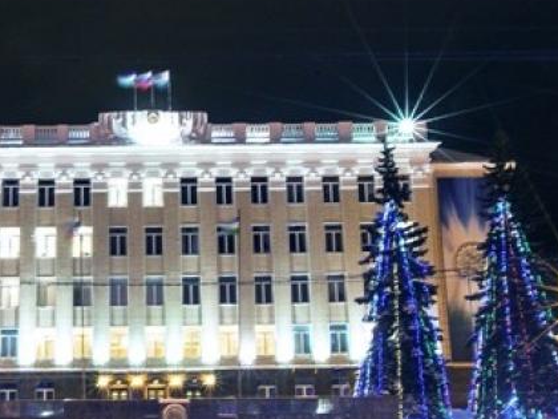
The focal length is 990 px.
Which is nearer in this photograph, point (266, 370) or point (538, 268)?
point (538, 268)

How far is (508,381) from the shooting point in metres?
42.7

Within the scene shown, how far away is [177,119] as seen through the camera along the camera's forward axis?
56.2 meters

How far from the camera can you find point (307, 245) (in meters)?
56.1

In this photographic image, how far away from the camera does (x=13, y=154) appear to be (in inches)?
2164

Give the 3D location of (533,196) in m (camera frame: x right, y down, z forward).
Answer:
(12.14, -0.64, 49.31)

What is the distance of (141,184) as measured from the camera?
56.0 m

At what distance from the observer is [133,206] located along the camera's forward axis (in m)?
55.7

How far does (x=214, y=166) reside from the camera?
185ft

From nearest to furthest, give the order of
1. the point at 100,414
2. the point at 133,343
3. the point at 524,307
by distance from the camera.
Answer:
the point at 100,414 < the point at 524,307 < the point at 133,343

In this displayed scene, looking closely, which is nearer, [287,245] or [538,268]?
[538,268]

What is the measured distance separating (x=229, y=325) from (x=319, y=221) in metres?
7.78

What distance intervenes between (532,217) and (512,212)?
444 centimetres

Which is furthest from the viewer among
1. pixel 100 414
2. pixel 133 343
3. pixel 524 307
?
pixel 133 343

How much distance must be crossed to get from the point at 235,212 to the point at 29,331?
13.2 metres

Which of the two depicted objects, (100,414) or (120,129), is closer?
(100,414)

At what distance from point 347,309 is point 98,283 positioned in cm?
1376

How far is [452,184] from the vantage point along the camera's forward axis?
192ft

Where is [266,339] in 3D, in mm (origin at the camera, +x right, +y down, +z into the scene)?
(-723, 7137, 54669)

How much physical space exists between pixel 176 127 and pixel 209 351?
12762 mm

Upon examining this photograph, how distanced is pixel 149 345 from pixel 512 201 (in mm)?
20603

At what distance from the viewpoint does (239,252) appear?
183ft

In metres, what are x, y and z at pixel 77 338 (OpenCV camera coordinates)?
(-10.98, 7.06, 53.46)
